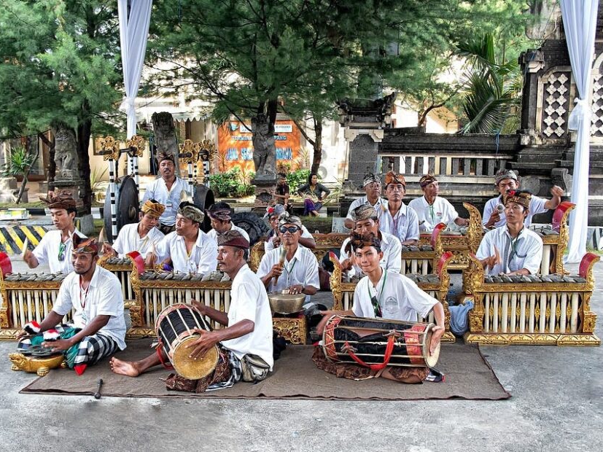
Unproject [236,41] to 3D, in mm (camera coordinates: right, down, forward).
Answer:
(-1071, -3050, 10553)

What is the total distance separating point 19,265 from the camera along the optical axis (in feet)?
35.3

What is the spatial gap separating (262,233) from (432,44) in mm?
5572

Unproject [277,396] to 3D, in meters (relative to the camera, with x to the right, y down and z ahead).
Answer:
(-0.19, 1.37, 5.16)

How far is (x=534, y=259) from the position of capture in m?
6.91

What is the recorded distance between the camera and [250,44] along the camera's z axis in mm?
10612

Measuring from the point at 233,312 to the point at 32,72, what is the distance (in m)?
7.91

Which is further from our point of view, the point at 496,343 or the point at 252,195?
the point at 252,195

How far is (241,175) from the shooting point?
2275 cm

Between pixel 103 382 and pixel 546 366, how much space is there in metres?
3.93

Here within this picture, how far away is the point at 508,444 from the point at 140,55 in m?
7.57

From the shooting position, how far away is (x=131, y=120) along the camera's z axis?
971 cm

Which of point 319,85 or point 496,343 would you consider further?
point 319,85

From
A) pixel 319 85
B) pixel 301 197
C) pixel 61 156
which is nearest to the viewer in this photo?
pixel 319 85

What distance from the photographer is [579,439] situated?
4476 millimetres

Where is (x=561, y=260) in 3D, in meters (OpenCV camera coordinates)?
(3.26, 0.43, 8.09)

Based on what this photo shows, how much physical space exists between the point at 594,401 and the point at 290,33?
21.7 ft

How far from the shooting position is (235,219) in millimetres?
9336

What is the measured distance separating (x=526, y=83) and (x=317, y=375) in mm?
9009

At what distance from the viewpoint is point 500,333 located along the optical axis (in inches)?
255

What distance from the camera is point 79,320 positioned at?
5820 mm

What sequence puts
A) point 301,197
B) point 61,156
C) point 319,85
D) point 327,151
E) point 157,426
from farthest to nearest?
point 327,151, point 301,197, point 61,156, point 319,85, point 157,426
